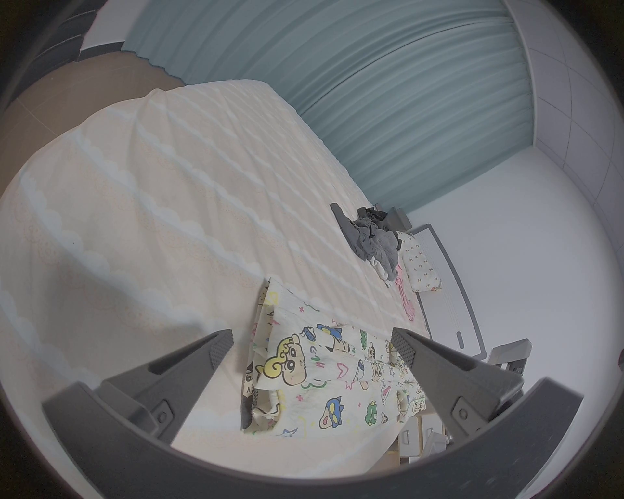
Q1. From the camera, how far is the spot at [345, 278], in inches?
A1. 14.7 inches

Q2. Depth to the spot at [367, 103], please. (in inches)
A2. 38.9 inches

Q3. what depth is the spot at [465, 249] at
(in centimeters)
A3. 131.2 centimeters

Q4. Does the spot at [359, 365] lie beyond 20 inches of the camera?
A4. no

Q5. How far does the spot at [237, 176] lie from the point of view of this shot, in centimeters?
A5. 23.5 centimeters

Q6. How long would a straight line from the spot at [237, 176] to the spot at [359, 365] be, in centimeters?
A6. 32.7 centimeters

